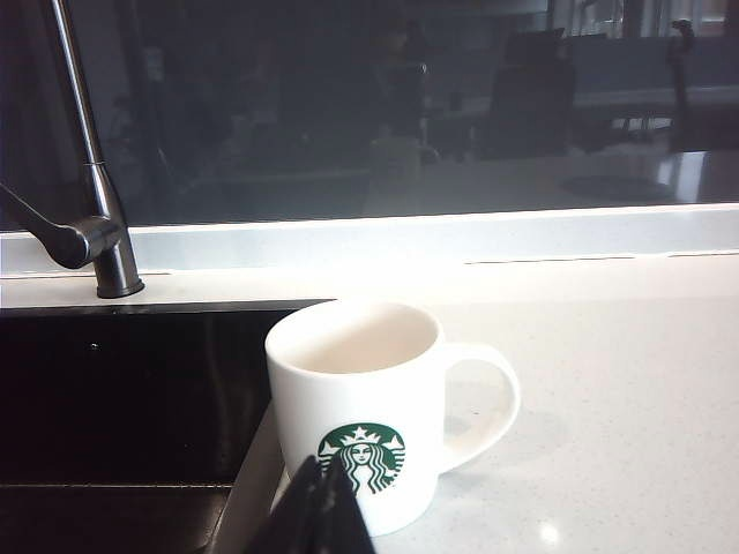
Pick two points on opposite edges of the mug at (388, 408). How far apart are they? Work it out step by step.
Actual span ≈ 12.7 cm
Edge pixels: (275, 326), (461, 462)
Span in pixels = sqrt((461 - 275)^2 + (462 - 326)^2) = 230 px
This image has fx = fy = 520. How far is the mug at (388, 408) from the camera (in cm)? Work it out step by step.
Depth = focal length * actual span / span in pixels = 520 * 12.7 / 230 = 28.7 cm
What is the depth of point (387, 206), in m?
0.622
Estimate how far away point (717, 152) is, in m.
0.581
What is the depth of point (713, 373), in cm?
36.2
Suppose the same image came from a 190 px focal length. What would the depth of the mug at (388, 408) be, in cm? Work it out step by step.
Depth = focal length * actual span / span in pixels = 190 * 12.7 / 230 = 10.5 cm
